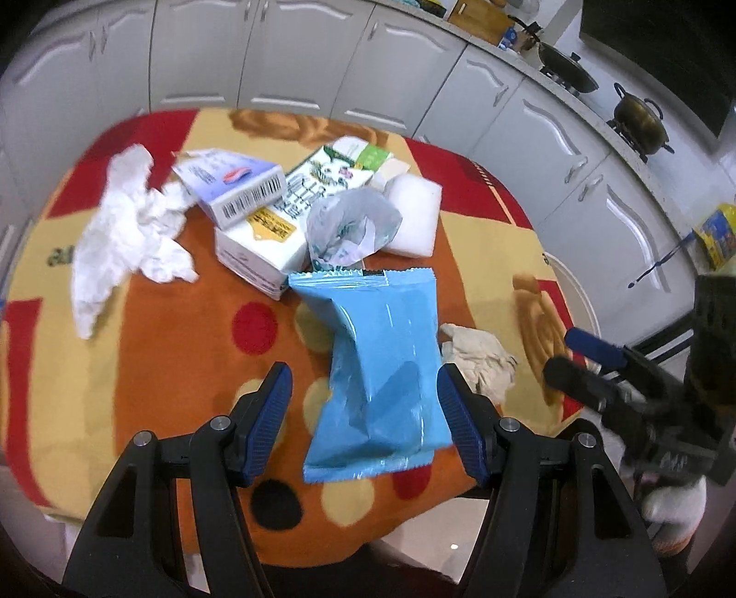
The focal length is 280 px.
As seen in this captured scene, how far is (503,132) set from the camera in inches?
31.62

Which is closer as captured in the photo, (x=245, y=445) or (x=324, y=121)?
(x=245, y=445)

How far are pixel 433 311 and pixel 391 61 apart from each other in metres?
1.330

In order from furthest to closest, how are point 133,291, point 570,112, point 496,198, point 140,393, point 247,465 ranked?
point 570,112
point 496,198
point 133,291
point 140,393
point 247,465

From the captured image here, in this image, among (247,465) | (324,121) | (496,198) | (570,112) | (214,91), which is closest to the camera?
(247,465)

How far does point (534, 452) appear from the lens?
60mm

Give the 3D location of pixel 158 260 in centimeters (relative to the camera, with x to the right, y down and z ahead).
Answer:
(-12.6, -2.5, 13.9)

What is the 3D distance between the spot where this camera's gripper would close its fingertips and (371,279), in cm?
5.4

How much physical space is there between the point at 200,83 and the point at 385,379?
1425 mm

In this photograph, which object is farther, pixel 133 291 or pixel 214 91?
pixel 214 91

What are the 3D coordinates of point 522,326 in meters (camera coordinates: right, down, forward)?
(0.149, 0.024, 0.237)

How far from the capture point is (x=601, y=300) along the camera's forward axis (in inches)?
21.26

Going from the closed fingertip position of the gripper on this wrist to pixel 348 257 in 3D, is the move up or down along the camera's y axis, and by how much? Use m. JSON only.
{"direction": "up", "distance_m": 0.060}

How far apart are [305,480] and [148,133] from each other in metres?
0.349

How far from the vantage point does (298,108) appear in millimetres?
1098

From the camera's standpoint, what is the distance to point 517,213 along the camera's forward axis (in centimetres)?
35.5

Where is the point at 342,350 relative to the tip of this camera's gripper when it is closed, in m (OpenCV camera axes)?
(-0.012, -0.008, 0.022)

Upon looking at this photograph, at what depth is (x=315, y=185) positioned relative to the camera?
6.82 inches

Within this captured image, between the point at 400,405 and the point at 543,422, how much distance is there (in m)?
0.169

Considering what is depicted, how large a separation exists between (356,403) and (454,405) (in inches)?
2.03

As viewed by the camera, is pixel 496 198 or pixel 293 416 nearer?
pixel 293 416

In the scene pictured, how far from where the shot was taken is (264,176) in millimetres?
134

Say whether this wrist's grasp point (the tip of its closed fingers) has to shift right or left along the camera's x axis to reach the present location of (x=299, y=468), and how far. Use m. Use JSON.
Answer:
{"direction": "left", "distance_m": 0.033}

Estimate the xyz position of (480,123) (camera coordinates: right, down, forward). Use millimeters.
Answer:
(460, -703, 898)

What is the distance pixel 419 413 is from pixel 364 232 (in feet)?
0.347

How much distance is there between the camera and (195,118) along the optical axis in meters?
0.229

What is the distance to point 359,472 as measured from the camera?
0.129 m
